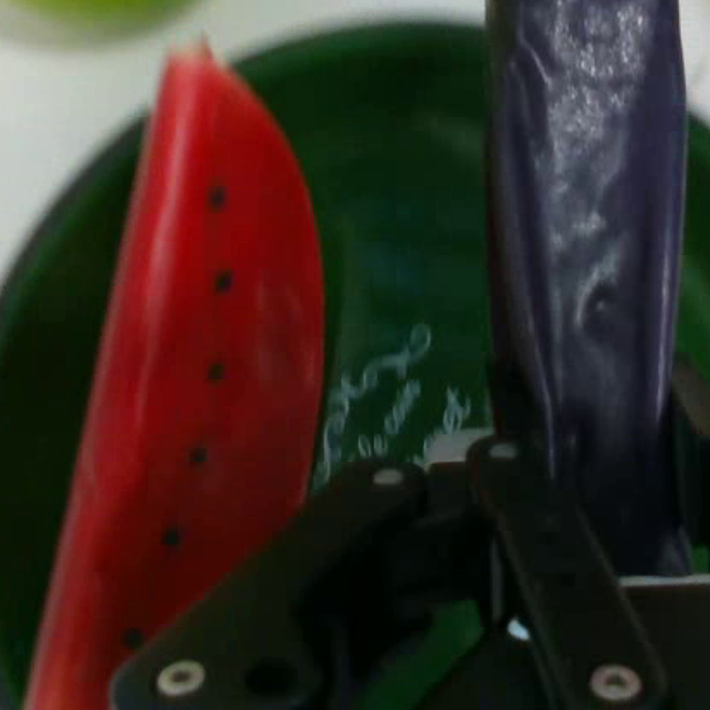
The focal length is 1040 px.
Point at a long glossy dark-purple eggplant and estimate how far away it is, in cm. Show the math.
Position in the image: (583, 16)
Endpoints: (490, 228), (681, 228)
Size in the image = 681 - 490 = 191 px
Physical size ≈ 3.2 cm
Distance = focal length * physical size / size in the image = 1040 * 3.2 / 191 = 17.4 cm
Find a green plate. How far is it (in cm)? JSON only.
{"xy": [379, 105], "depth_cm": 26.2}
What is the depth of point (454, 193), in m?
0.269
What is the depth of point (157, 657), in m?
0.107
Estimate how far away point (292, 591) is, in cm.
11.8
